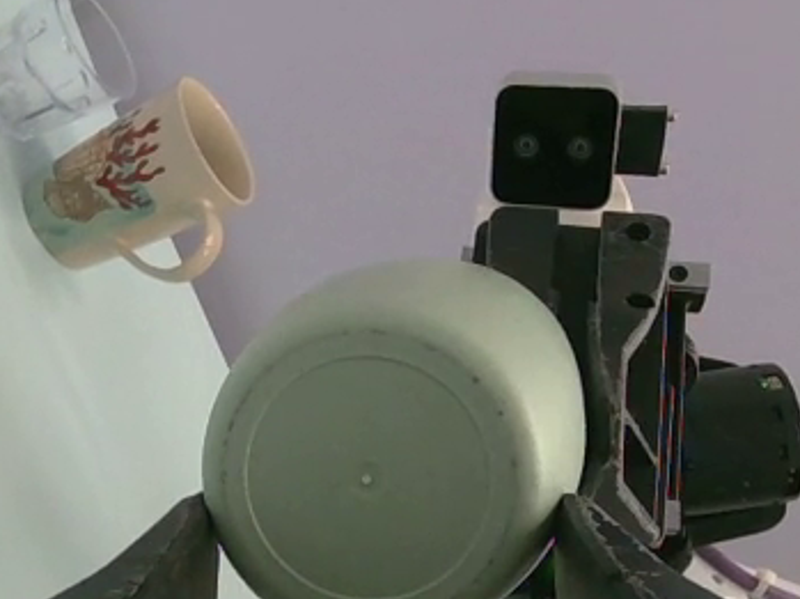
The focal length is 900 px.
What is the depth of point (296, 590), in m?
0.136
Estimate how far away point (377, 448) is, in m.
0.131
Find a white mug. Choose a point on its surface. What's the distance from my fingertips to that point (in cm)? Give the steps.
Where the fingertips would meet: pixel (388, 518), depth ~ 14.9 cm
White mug: pixel (166, 168), depth ~ 59.1 cm
Ahead = object depth - fingertip depth = 59.1 - 14.9 = 44.2 cm
Right of the fingertips ~ -15.3 cm
Down from the fingertips ~ -17.8 cm
Straight-line distance = sqrt(ahead**2 + right**2 + down**2) = sqrt(44.2**2 + (-15.3)**2 + (-17.8)**2) = 50.0 cm
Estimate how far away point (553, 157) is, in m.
0.311
